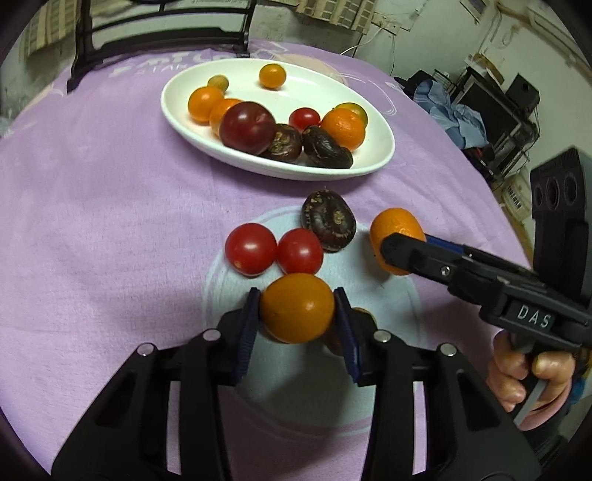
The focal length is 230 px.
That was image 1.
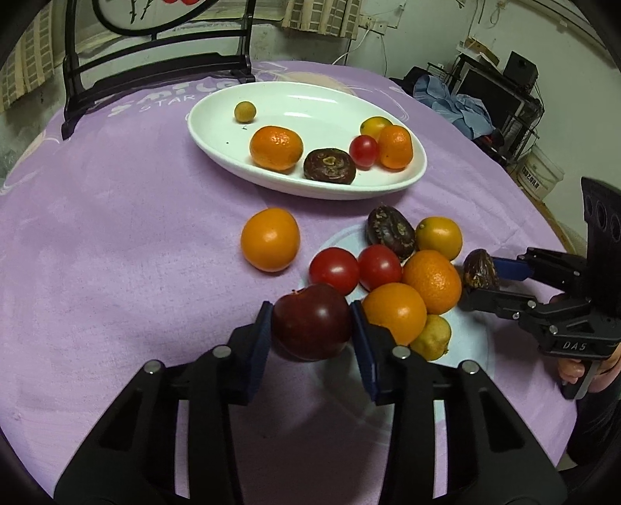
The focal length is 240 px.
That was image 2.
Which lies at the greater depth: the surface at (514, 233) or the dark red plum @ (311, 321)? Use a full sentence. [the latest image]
Of the pair the surface at (514, 233) and the dark red plum @ (311, 321), the one farther out is the surface at (514, 233).
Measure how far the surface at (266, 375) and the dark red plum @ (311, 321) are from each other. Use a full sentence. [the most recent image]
The distance of the surface at (266, 375) from the dark red plum @ (311, 321) is about 4.2 cm.
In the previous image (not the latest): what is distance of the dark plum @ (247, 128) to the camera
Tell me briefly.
The camera depth at the dark plum @ (247, 128) is 12.8 cm.
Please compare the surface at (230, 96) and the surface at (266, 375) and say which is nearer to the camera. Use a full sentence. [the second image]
Looking at the surface at (230, 96) and the surface at (266, 375), the camera sits closer to the surface at (266, 375).
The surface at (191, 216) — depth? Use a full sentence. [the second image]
The camera sees the surface at (191, 216) at a depth of 15.7 cm.
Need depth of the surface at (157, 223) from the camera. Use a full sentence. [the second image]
From the lens, the surface at (157, 223) is about 14.7 cm away.
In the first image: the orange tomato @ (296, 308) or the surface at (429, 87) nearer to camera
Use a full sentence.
Out of the orange tomato @ (296, 308) and the surface at (429, 87), closest to the camera is the orange tomato @ (296, 308).
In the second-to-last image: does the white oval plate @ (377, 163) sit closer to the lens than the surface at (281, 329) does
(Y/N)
N.
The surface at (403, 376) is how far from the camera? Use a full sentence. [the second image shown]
As far as I can tell, the surface at (403, 376) is 6.5 cm from the camera.
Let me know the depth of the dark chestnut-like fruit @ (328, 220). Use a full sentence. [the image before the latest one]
The range from the camera to the dark chestnut-like fruit @ (328, 220) is 15.0 cm.
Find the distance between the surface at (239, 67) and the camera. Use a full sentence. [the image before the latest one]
The z-distance from the camera to the surface at (239, 67) is 24.7 cm.
